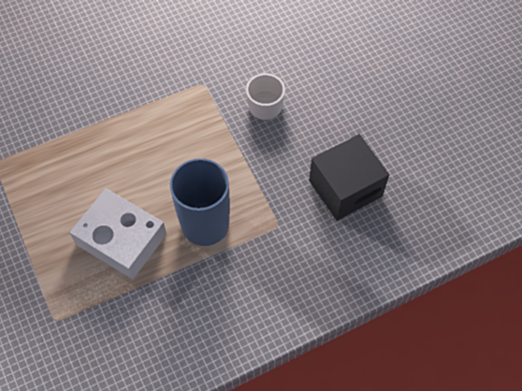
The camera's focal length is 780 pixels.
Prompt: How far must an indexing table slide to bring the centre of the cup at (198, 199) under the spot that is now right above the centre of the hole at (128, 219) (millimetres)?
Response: about 83 millimetres

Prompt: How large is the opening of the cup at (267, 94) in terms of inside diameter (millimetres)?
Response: about 42 millimetres

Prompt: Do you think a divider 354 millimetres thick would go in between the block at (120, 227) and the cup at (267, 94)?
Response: no

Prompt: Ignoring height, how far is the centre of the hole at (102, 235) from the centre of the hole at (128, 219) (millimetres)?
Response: about 32 millimetres

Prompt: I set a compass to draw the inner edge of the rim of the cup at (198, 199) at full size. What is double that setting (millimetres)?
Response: about 57 millimetres

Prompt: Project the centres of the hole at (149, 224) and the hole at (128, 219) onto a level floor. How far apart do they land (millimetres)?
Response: about 25 millimetres

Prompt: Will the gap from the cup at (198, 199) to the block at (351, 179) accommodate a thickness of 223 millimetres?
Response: no

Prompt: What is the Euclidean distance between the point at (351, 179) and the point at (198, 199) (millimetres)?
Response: about 175 millimetres

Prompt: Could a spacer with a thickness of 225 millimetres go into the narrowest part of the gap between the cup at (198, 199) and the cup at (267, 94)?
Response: no

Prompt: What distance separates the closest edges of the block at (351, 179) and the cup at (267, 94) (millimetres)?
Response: about 93 millimetres

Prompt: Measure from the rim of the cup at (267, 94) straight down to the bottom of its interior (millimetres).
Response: about 31 millimetres

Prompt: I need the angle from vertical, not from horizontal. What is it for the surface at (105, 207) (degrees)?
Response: about 90°

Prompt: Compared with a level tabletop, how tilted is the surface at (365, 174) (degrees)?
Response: about 0°

